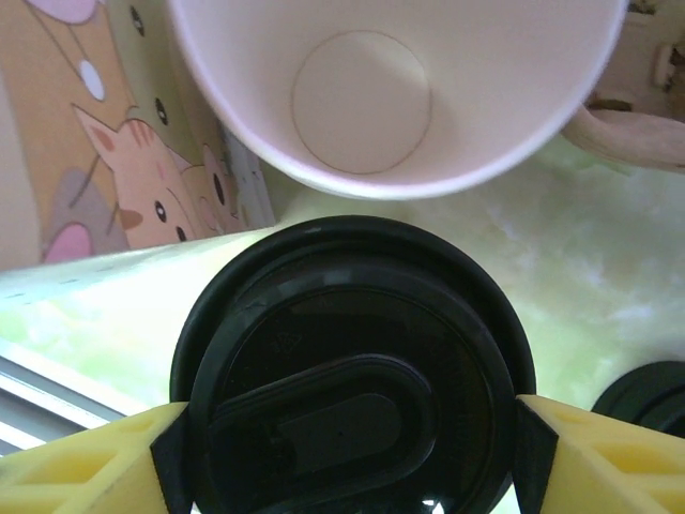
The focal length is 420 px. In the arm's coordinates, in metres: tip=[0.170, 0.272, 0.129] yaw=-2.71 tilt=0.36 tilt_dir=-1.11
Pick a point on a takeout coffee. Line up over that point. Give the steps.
Takeout coffee: at (353, 354)
Where the gripper would land: (353, 421)
Error right in the picture ~ 0.000 m
Error up in the picture ~ 0.017 m
Picture right, in the arm's axes = (cos(yaw), sin(yaw)) = (cos(-2.71), sin(-2.71)) = (-0.908, -0.418)
Picture up, in the arm's axes = (-sin(yaw), cos(yaw)) = (0.418, -0.908)
Move = error right * picture right + error up * picture up = 0.000 * (-0.908, -0.418) + 0.017 * (0.418, -0.908) = (0.007, -0.015) m
New position = tip + move = (0.170, 0.272) + (0.007, -0.015) = (0.177, 0.257) m
Length of the move = sqrt(0.007**2 + (-0.015)**2) = 0.017 m
Lined up before the move (within 0.02 m)? 0.017 < 0.02, so yes
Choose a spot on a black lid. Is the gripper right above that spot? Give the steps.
Black lid: at (648, 397)
Where the gripper would land: (353, 421)
Error right in the picture ~ 0.139 m
Error up in the picture ~ -0.041 m (measured in the arm's xy plane; from this camera angle, the point appears above the landing spot)
Picture right, in the arm's axes = (cos(yaw), sin(yaw)) = (cos(-2.71), sin(-2.71)) = (-0.908, -0.418)
Picture up, in the arm's axes = (-sin(yaw), cos(yaw)) = (0.418, -0.908)
Move = error right * picture right + error up * picture up = 0.139 * (-0.908, -0.418) + (-0.041) * (0.418, -0.908) = (-0.143, -0.021) m
New position = tip + move = (0.170, 0.272) + (-0.143, -0.021) = (0.027, 0.251) m
Length of the move = sqrt((-0.143)**2 + (-0.021)**2) = 0.145 m
Lined up (within 0.02 m)? 0.145 >= 0.02, so no
